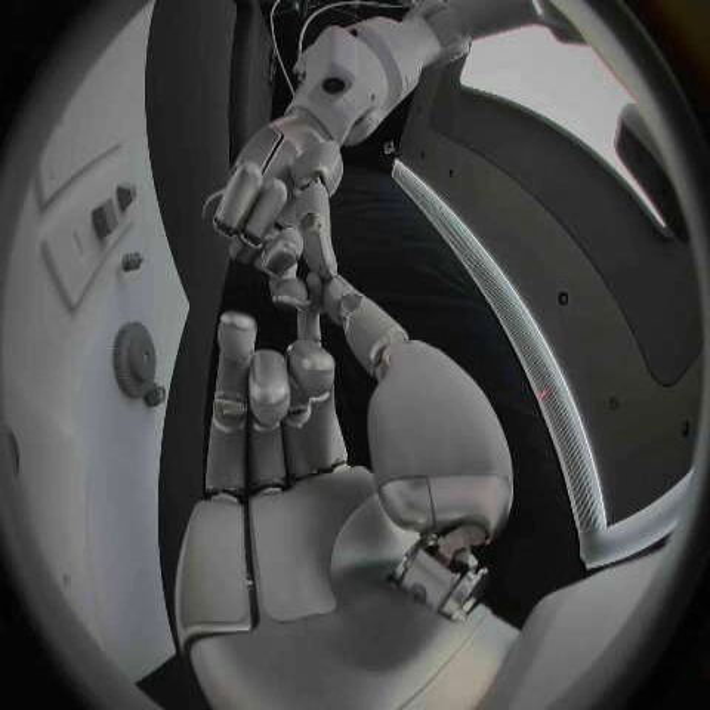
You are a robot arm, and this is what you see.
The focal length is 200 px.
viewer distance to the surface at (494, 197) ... 139.5 cm.
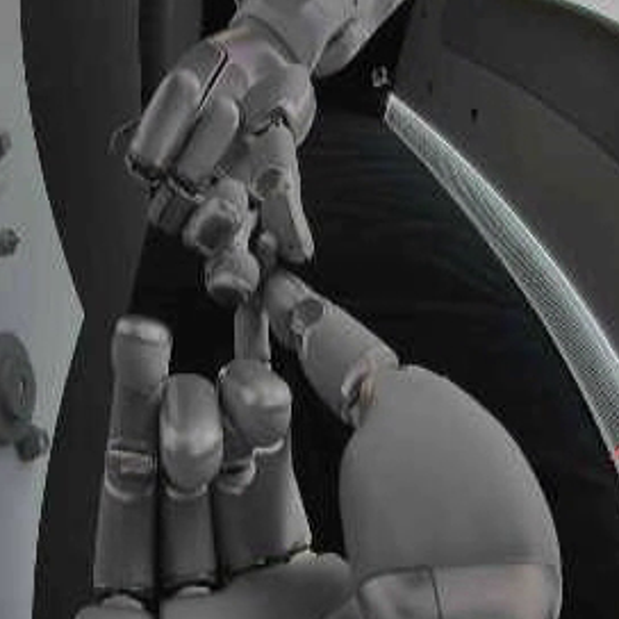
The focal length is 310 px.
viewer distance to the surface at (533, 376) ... 107.3 cm.
